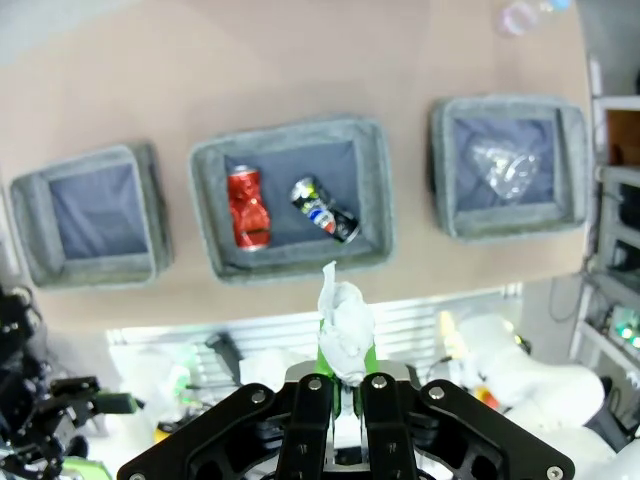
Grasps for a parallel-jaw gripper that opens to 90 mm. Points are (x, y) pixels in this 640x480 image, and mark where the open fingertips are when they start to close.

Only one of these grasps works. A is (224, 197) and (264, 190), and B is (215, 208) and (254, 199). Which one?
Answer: A

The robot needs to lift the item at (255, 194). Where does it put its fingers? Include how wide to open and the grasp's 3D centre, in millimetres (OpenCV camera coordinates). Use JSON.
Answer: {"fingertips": [[227, 212], [273, 203]], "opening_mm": 76, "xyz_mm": [-107, -66, 576]}

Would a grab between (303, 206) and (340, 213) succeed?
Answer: No

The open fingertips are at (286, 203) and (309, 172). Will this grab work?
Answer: No

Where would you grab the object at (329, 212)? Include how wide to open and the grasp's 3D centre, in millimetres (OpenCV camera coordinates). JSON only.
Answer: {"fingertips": [[309, 223], [335, 197]], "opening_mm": 59, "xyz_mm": [8, -61, 577]}

